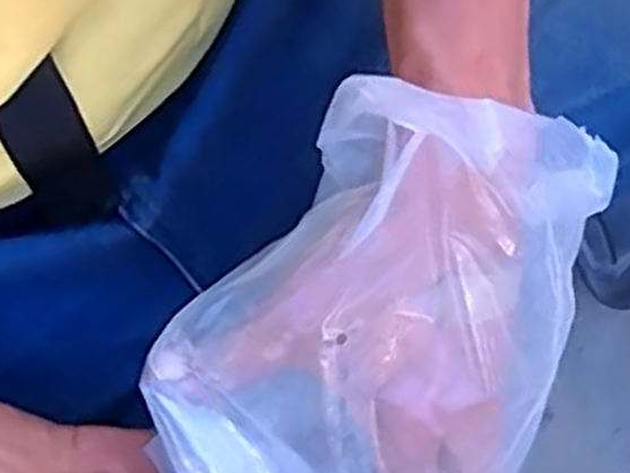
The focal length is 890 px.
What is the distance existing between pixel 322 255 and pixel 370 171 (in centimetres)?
5.3

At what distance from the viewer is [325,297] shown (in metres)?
0.307

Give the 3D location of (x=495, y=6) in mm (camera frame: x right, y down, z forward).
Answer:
(67, -85, 320)

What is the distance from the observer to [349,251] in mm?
306

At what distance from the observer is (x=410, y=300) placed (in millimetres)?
313

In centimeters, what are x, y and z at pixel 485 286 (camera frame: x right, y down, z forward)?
(5.7, 1.7, 29.0)

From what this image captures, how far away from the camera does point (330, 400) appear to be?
1.052 feet

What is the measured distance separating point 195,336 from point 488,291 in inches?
4.22

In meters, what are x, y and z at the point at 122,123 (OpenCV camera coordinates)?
(-0.080, -0.049, 0.397)

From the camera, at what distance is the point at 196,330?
328 mm

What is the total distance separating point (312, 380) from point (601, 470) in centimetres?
63.9

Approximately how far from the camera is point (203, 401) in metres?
0.336

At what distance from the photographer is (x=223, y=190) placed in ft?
1.386

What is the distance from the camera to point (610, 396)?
2.879 feet

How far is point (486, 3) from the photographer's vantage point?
318 millimetres
